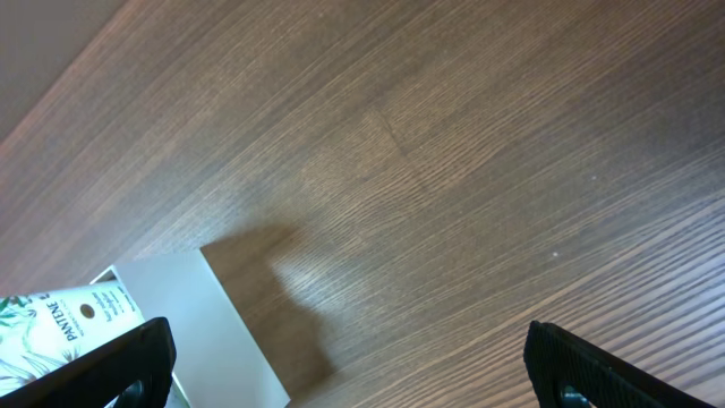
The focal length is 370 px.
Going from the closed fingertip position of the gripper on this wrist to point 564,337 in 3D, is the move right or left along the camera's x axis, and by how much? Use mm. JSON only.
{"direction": "right", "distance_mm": 46}

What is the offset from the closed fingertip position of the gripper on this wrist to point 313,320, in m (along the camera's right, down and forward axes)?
(-0.045, 0.080, 0.263)

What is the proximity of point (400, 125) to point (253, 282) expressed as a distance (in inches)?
8.44

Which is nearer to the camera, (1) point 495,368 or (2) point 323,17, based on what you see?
(1) point 495,368

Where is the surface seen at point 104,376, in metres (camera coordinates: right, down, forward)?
(-0.048, 0.033, 0.068)

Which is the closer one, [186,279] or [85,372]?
[85,372]

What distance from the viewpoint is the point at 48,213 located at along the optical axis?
0.451 m

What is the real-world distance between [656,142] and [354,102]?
0.810 ft

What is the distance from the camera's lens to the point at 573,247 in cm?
29.6

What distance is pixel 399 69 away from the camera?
333mm

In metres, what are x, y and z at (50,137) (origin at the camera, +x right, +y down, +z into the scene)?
(-0.381, -0.080, 0.449)

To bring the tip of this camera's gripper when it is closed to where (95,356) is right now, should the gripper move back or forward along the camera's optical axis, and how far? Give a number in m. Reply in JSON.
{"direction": "back", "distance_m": 0.026}

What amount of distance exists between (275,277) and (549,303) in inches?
9.84

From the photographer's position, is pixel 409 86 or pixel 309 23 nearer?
pixel 409 86

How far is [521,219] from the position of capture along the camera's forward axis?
306 millimetres

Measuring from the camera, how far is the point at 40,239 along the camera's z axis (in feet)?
1.492

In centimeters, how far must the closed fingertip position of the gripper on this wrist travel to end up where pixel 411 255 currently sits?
24.2

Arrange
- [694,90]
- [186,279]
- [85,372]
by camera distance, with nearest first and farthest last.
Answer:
[85,372]
[694,90]
[186,279]

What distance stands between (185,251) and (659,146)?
445 mm

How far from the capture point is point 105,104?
1.393 feet

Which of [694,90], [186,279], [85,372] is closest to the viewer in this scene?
[85,372]

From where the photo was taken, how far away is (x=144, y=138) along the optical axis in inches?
16.15

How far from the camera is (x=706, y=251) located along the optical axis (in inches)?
10.70

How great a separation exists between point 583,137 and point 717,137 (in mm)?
88

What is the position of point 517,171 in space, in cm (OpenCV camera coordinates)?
(13.2, -2.6, 30.7)

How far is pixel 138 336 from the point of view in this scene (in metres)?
0.079

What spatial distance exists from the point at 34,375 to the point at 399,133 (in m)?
0.311
